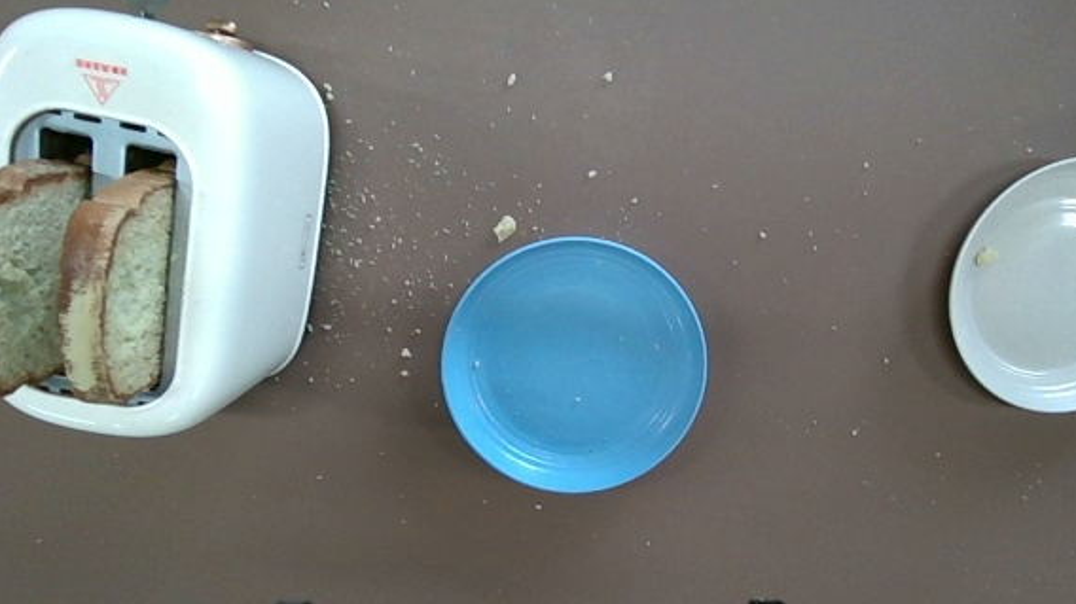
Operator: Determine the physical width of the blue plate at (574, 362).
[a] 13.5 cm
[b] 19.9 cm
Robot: b
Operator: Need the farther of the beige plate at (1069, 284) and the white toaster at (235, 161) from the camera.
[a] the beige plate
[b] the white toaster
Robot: a
